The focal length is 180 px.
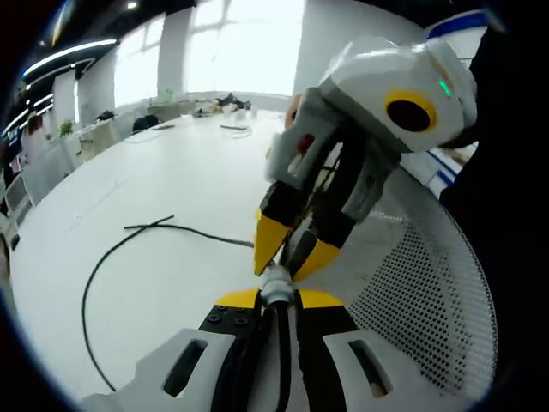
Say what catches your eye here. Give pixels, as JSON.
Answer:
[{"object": "cable", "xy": [198, 233]}]

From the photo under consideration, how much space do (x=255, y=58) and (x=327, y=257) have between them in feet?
8.577

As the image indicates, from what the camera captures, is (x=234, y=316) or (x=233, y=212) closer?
(x=234, y=316)

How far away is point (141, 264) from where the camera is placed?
0.260 metres

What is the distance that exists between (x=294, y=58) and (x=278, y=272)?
249.4 cm

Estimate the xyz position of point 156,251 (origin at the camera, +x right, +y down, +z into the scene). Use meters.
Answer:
(-0.235, 0.087, 0.290)

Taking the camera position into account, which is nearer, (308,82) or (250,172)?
(250,172)

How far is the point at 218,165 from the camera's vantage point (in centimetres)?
58.7

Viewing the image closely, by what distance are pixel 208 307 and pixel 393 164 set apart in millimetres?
288

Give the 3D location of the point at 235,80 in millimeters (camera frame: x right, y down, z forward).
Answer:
(-565, -1733, 1990)

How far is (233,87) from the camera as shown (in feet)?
6.716

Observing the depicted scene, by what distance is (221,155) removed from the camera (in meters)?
0.652

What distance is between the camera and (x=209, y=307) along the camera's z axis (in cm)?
23.1

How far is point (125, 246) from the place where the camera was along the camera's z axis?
28.0cm

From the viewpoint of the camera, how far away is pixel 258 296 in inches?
3.85

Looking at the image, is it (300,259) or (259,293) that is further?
(300,259)

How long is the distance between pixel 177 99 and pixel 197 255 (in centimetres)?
283.2

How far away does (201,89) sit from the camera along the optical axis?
82.81 inches
